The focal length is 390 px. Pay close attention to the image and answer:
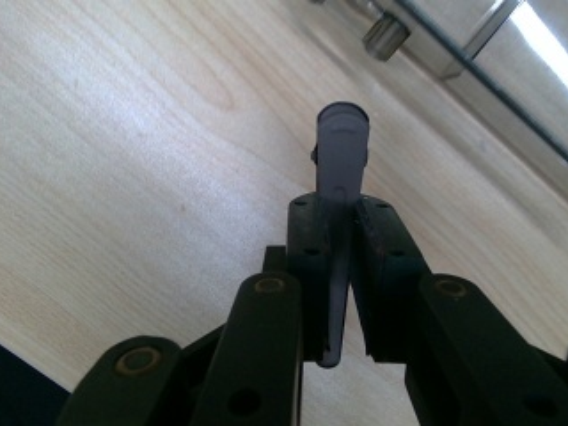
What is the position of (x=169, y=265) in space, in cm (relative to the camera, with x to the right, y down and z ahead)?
(-4.3, 2.0, 14.8)

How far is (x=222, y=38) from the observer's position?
0.128 metres

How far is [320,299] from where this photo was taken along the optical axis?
0.077 metres

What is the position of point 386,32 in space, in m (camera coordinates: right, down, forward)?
(0.029, -0.051, 0.107)

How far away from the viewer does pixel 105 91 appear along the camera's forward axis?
0.444 feet

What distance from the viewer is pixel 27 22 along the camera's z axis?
13.2 centimetres

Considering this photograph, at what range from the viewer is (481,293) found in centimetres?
6.7

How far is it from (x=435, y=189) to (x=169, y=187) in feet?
0.313

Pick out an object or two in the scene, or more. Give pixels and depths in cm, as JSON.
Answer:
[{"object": "thin grey stick", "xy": [339, 178], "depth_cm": 8.9}]

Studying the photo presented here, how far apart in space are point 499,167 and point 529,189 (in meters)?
0.014

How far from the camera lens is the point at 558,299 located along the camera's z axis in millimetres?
140

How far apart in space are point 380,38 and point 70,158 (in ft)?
0.372

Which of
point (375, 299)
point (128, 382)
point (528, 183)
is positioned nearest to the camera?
point (128, 382)

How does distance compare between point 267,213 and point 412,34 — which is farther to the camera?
point 267,213

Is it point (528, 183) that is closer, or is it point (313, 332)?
point (313, 332)

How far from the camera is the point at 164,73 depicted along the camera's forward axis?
13.3 cm

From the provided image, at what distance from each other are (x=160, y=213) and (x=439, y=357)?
0.366 ft

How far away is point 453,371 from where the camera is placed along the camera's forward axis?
55 millimetres
